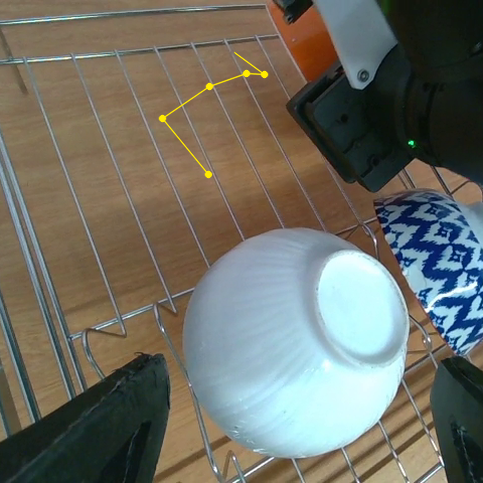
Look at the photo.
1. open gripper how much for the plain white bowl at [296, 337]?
104 mm.
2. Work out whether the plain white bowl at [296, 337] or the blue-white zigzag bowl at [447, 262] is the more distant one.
The blue-white zigzag bowl.
